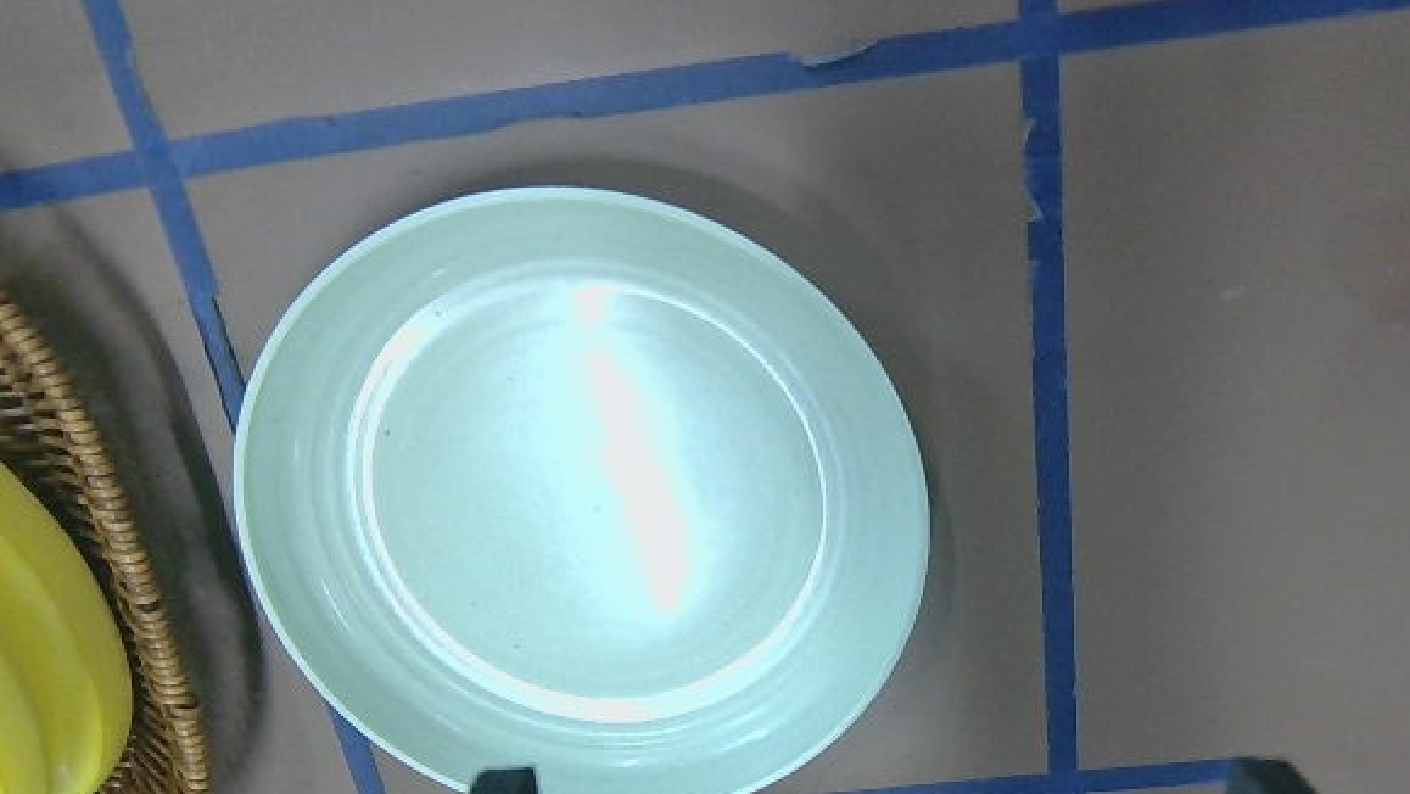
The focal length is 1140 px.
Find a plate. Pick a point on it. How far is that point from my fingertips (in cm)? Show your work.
Where the fingertips would meet: at (880, 790), depth: about 15.9 cm
Plate: at (295, 566), depth: about 33.7 cm
Forward = object depth - fingertip depth = 33.7 - 15.9 = 17.8 cm
Right of the fingertips: about -16.0 cm
Down from the fingertips: about -2.3 cm
Total distance = sqrt(forward^2 + right^2 + down^2) = sqrt(17.8^2 + (-16.0)^2 + (-2.3)^2) = 24.0 cm
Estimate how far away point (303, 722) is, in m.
0.384
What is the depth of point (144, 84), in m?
0.300
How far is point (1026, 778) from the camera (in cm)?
38.7
